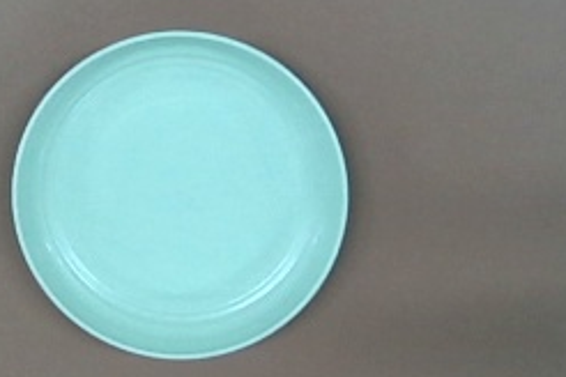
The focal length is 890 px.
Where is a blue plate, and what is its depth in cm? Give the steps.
Position in the image: (178, 178)
Edge pixels: (12, 195), (346, 195)
Apparent span = 346 − 12 = 334 px
Physical span ≈ 19.8 cm
Depth = focal length × physical span / apparent span = 890 × 19.8 / 334 = 52.8 cm
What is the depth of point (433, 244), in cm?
55.3
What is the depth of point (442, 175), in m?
0.545
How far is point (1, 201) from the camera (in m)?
0.556
